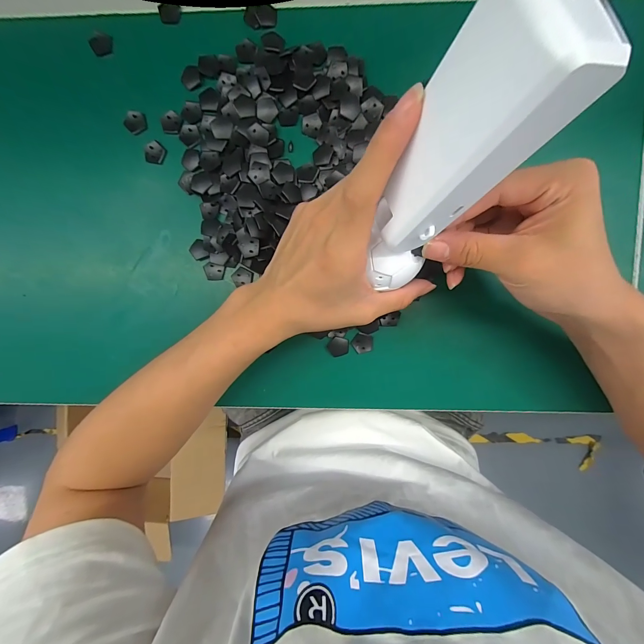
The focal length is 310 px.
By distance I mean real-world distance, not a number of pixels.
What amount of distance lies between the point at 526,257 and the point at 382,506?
0.215 metres

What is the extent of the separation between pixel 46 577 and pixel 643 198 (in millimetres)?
505

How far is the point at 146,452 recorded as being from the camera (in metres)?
0.227

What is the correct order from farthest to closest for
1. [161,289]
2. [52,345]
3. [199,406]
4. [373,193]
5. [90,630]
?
[52,345]
[161,289]
[199,406]
[90,630]
[373,193]

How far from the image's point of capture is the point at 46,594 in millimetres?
168

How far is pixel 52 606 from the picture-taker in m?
0.164

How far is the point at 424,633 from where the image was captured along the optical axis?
17.1 cm

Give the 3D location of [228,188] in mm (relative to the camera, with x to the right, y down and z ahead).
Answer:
(-80, -115, 263)

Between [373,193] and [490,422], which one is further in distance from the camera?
[490,422]

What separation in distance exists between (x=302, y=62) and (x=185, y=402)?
295mm

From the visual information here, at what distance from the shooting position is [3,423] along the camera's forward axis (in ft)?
3.475

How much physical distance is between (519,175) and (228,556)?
0.325 metres

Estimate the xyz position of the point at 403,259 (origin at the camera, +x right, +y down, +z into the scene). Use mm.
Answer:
(52, -40, 196)

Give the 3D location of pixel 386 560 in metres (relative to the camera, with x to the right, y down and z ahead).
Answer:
(0.044, 0.162, 0.208)

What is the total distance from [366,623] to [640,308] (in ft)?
0.802

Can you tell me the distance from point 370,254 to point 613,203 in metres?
0.252

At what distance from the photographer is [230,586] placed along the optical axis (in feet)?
0.699

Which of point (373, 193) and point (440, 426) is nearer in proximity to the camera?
point (373, 193)

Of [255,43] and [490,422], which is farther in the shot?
[490,422]

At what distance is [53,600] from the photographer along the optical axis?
6.56 inches

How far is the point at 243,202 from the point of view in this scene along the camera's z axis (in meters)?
0.259

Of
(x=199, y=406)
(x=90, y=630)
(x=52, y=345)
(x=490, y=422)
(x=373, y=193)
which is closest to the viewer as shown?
(x=373, y=193)

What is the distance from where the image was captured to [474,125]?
0.350 ft
